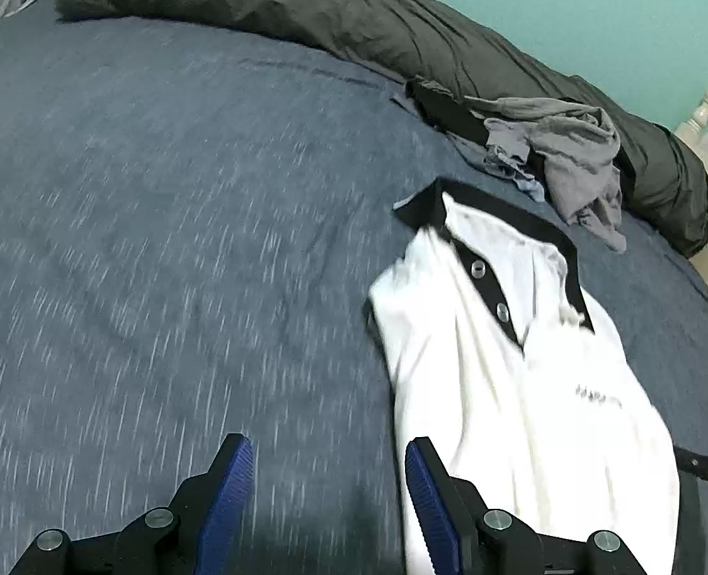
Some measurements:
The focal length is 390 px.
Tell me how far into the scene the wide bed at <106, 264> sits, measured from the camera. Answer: 19.9cm
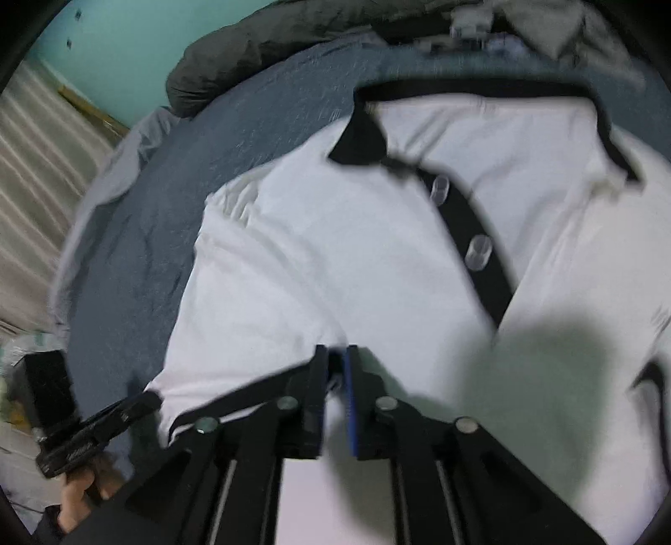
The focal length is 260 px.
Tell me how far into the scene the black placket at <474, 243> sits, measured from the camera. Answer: 11.2cm
